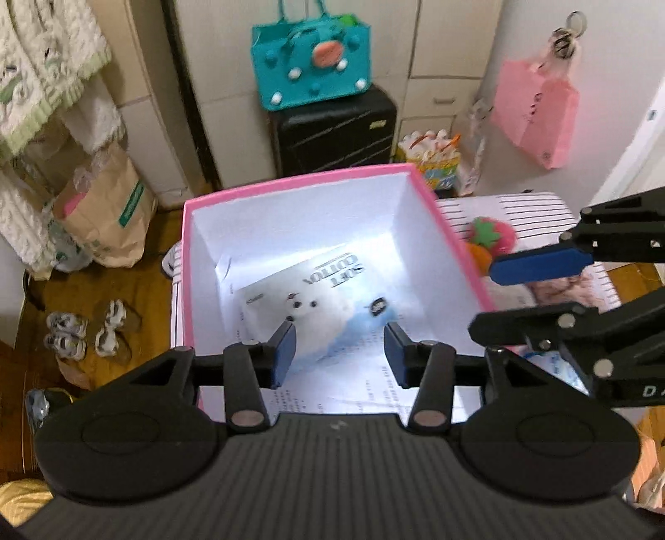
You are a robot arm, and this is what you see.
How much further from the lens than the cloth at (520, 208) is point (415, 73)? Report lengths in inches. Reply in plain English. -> About 19.7 in further away.
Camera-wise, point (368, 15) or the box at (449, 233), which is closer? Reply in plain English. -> The box at (449, 233) is nearer.
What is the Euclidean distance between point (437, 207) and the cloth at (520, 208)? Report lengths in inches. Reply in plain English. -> ~9.6 in
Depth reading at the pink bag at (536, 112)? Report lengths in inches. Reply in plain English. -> Estimated at 27.4 in.
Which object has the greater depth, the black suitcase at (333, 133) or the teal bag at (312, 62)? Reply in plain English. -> The black suitcase, by depth.
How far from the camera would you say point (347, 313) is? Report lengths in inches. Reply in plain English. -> Point (347, 313) sits about 10.5 in away.
